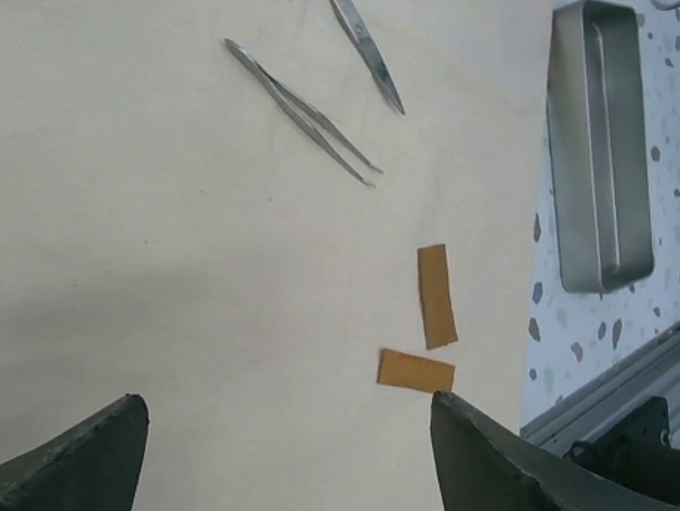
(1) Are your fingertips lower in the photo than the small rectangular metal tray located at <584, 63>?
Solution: yes
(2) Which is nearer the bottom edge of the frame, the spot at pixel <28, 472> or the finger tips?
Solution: the spot at pixel <28, 472>
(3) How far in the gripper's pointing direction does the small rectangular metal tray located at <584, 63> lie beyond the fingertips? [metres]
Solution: approximately 0.297 metres
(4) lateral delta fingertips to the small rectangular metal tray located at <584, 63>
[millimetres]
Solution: right by 187 millimetres
